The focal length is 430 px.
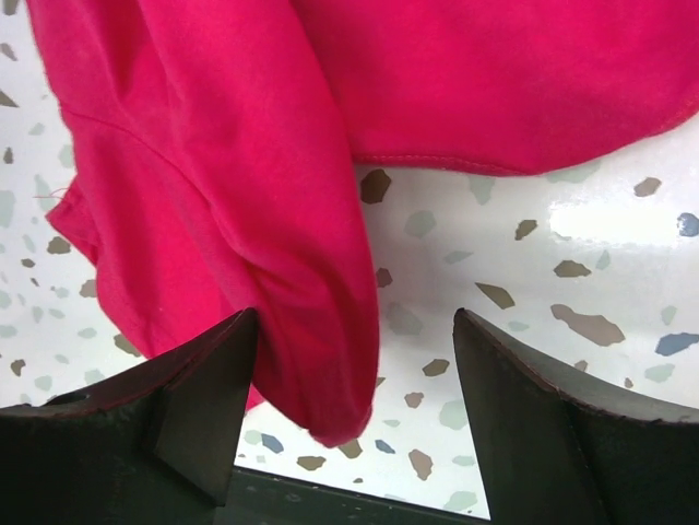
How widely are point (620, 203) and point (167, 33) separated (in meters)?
0.169

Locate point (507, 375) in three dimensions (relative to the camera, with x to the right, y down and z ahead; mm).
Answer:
(34, 24, 98)

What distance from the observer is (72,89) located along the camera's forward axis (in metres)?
0.180

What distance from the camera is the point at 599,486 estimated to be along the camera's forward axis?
6.1 cm

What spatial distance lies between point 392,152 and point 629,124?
7.9 cm

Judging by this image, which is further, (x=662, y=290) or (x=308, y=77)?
(x=662, y=290)

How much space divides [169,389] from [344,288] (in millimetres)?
77

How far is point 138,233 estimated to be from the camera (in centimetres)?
20.8

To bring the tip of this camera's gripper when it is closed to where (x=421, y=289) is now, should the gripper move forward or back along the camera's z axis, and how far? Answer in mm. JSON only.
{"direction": "forward", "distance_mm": 44}

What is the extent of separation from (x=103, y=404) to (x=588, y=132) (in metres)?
0.157

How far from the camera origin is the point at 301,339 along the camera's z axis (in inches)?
5.81

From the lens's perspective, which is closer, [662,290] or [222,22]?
[222,22]

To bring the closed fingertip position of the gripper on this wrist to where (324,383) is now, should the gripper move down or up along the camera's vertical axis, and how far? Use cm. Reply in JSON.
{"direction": "down", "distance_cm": 2.2}

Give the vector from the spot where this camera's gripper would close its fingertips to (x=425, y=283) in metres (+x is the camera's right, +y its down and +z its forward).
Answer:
(0.031, -0.011, 0.043)

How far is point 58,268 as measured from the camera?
0.835 ft

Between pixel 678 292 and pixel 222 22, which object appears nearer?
pixel 222 22

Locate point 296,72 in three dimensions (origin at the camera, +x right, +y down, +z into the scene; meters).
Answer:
(-0.020, -0.063, 0.138)

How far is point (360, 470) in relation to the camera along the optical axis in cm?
24.4

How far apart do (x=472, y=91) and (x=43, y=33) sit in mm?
174

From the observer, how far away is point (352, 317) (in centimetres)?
15.1

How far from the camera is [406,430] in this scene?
225 millimetres

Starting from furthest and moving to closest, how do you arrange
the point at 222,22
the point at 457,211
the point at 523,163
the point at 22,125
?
1. the point at 22,125
2. the point at 457,211
3. the point at 523,163
4. the point at 222,22

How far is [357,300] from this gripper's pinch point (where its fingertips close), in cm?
0.7

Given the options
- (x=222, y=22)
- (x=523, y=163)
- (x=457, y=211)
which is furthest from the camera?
(x=457, y=211)

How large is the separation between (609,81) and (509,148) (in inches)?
1.43

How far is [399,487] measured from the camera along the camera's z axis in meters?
0.241

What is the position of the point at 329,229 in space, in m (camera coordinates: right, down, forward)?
(-0.010, -0.014, 0.146)
